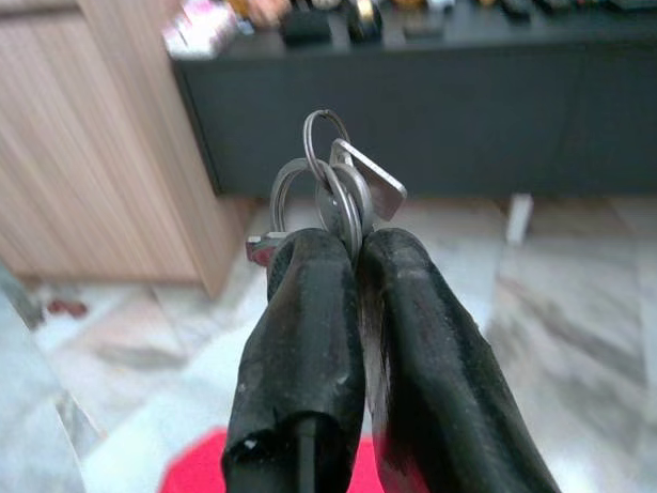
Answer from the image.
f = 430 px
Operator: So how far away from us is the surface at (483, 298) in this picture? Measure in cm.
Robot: 101.6
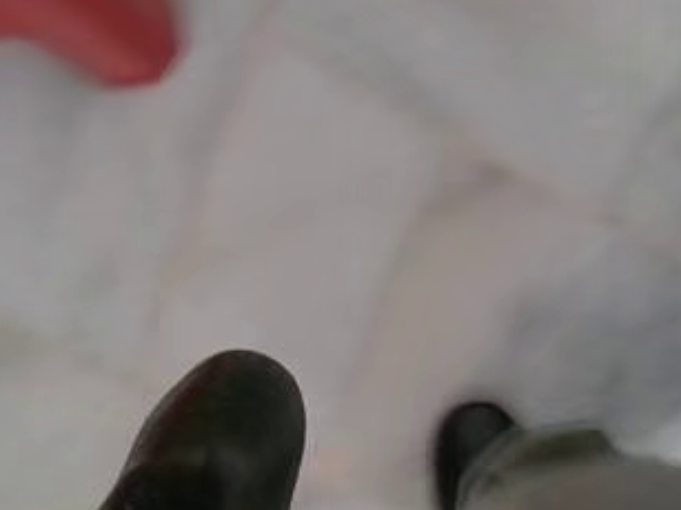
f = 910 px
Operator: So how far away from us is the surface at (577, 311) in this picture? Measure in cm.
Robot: 62.5
